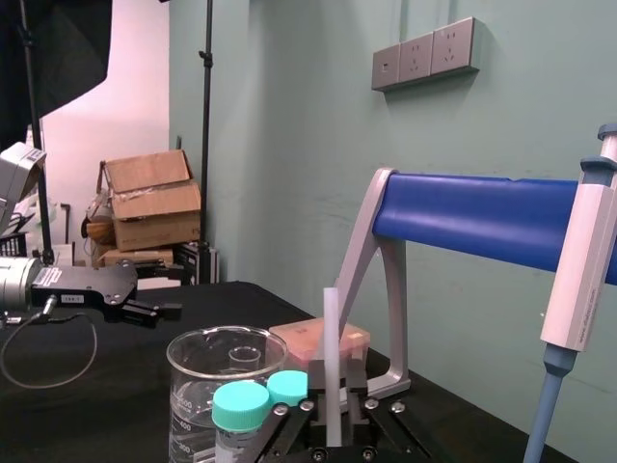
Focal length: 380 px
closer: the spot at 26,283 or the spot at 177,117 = spot at 26,283
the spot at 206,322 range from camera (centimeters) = 65
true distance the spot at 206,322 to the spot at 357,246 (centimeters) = 36
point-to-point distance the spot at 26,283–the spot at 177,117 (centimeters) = 229
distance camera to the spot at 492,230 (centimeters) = 31
